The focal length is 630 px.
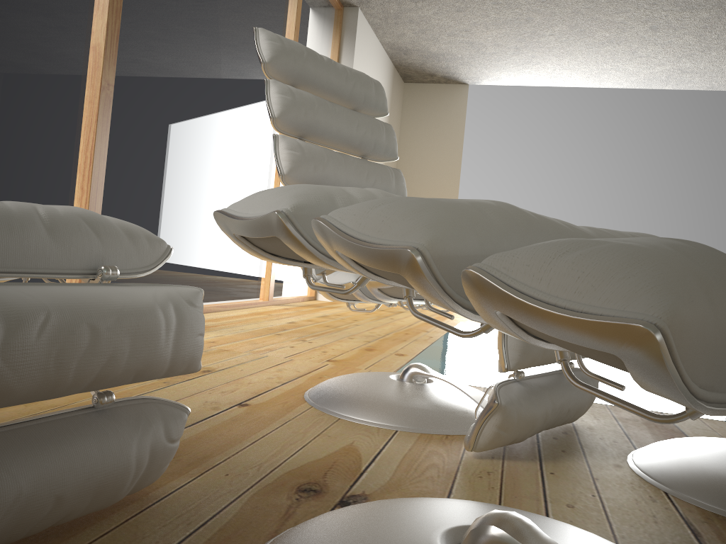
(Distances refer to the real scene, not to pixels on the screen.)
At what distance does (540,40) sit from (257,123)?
2982mm

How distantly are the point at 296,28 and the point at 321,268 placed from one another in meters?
3.93

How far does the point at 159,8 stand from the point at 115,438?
2455 millimetres

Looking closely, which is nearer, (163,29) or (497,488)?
(497,488)

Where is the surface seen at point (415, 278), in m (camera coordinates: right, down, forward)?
(0.04, 0.02, 0.42)

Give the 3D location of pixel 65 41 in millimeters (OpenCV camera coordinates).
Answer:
(-1058, -754, 2236)

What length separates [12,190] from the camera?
2.07m

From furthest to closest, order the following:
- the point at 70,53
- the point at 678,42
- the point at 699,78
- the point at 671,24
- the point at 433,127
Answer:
the point at 433,127
the point at 699,78
the point at 678,42
the point at 671,24
the point at 70,53

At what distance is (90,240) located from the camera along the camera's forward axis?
31.5 inches

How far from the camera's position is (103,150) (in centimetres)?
245

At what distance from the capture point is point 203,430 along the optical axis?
1.23 meters

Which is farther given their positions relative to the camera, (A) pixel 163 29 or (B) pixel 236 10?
(B) pixel 236 10

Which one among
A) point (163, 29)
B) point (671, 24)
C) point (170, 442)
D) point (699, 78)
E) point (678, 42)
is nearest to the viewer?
point (170, 442)

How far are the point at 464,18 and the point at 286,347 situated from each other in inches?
150

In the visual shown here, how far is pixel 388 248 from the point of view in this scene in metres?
0.42

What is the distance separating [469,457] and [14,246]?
0.89 metres

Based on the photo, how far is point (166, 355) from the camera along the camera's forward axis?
79 cm

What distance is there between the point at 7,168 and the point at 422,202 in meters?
1.99

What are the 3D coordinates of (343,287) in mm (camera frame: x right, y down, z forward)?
(-21, 36, 665)

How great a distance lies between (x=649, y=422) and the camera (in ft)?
5.58

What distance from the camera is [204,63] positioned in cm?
318

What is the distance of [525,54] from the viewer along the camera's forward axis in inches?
233

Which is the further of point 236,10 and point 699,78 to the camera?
point 699,78
